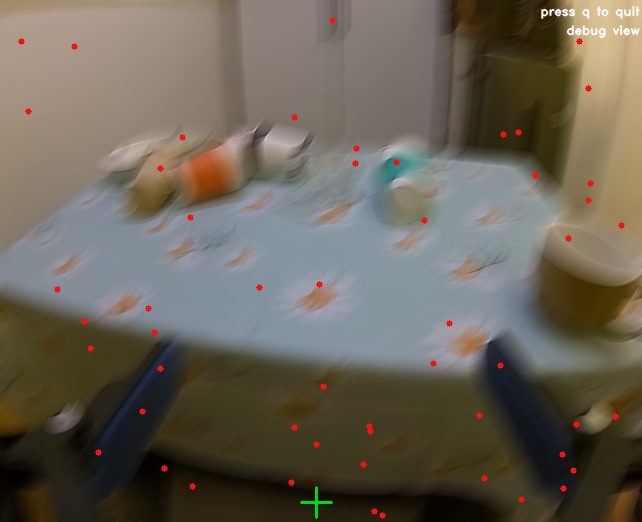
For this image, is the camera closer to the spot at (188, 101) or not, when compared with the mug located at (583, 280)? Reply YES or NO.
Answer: NO
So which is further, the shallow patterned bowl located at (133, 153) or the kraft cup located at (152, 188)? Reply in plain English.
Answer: The shallow patterned bowl, it's more distant.
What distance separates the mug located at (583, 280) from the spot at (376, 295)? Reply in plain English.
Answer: About 0.178 m.
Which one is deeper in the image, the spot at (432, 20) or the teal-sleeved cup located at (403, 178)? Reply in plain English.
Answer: The spot at (432, 20), I'd say.
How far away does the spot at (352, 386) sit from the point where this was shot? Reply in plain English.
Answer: The depth is 0.269 m.
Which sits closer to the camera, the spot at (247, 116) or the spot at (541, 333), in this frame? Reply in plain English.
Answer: Looks like the spot at (541, 333).
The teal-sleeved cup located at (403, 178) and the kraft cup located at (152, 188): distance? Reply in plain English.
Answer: 0.320 m
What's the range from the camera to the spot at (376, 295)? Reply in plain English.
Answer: It's roughly 0.324 m from the lens.
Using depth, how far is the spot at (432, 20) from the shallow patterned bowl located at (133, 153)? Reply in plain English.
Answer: 1.416 m
